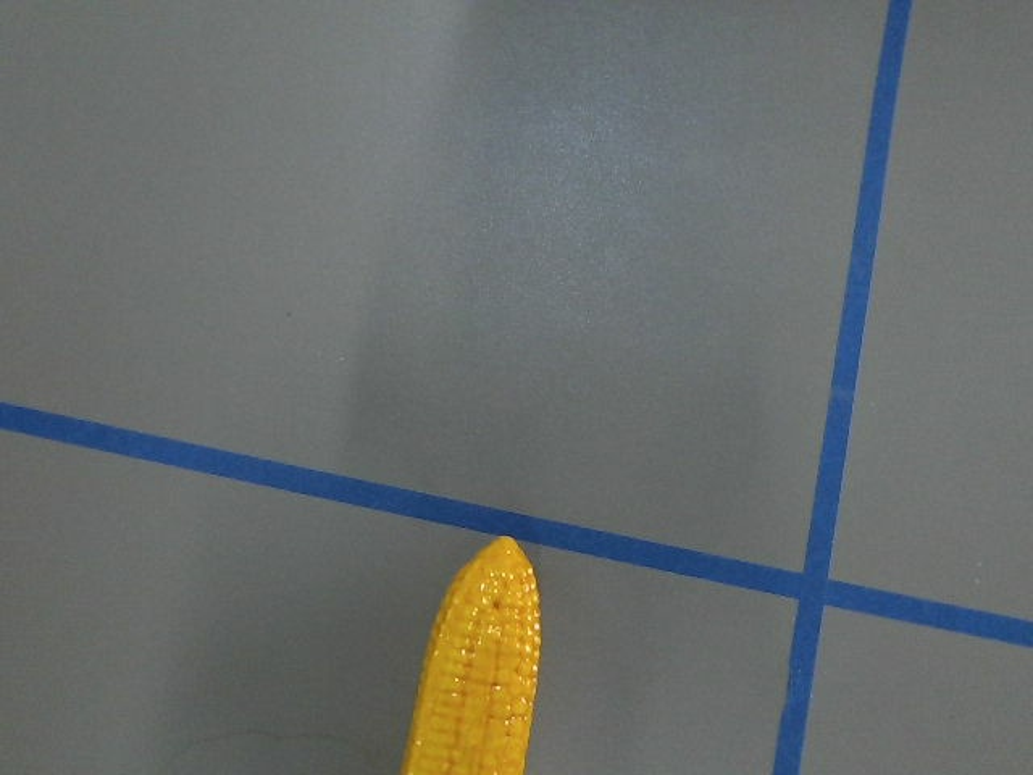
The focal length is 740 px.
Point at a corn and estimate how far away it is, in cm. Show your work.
Pixel: (475, 701)
Endpoints: (428, 651), (536, 670)
Apparent span = √((536 − 428)² + (670 − 651)²) = 110 px
Actual span ≈ 3.7 cm
Distance from the camera = focal length × actual span / apparent span = 740 × 3.7 / 110 = 24.9 cm
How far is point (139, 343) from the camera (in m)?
0.292
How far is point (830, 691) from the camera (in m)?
0.284
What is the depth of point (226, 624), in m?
0.279
